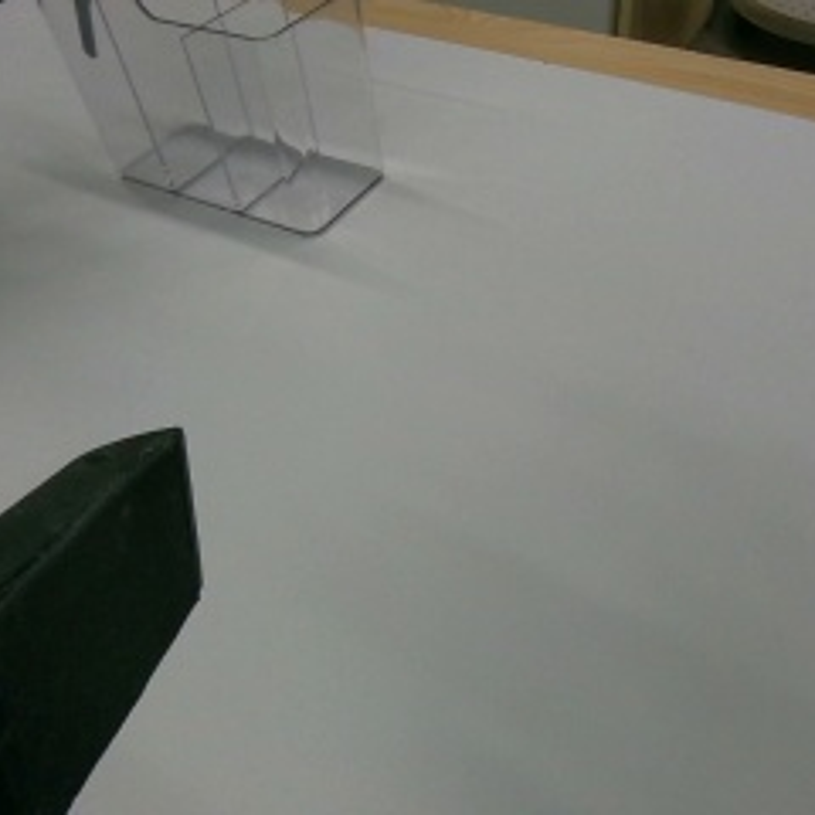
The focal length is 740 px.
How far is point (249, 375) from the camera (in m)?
0.269
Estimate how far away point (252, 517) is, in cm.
22.7
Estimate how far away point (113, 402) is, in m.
0.263
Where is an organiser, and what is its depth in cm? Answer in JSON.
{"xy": [222, 83], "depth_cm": 28.0}
